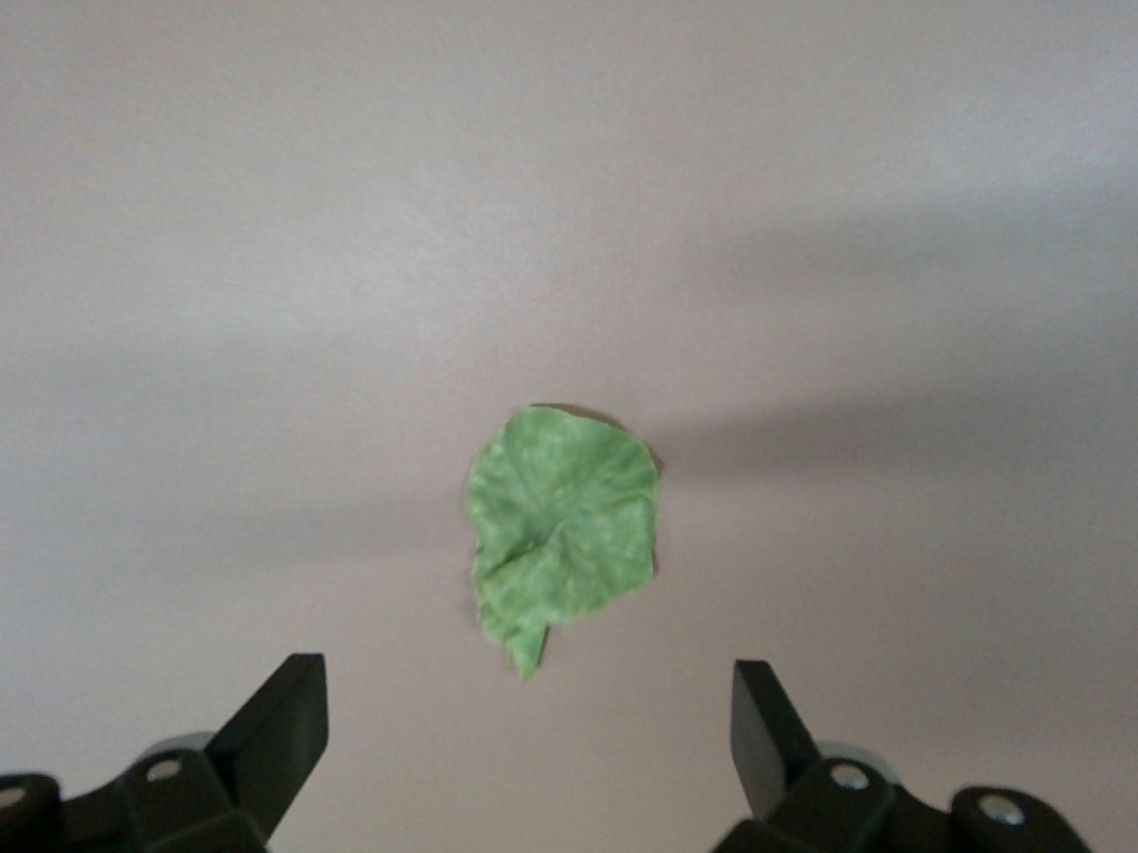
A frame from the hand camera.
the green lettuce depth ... 35.2cm
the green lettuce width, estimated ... 11.8cm
